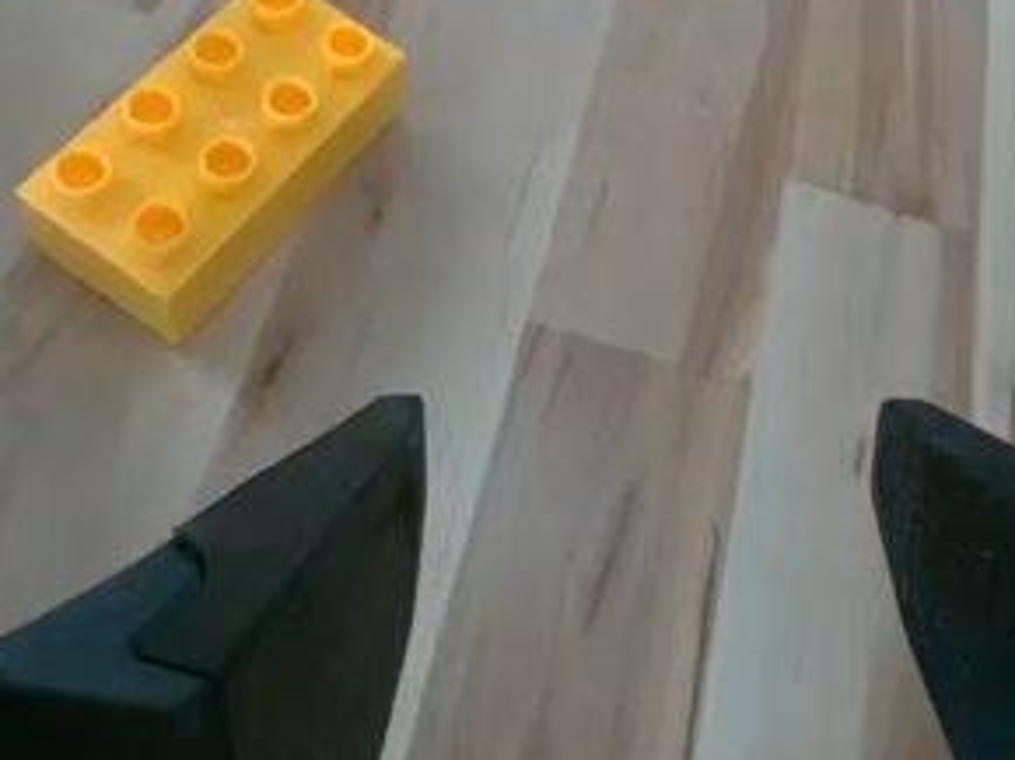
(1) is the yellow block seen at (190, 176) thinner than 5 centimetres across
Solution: yes
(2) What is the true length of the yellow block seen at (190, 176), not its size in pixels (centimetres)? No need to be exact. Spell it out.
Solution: six centimetres
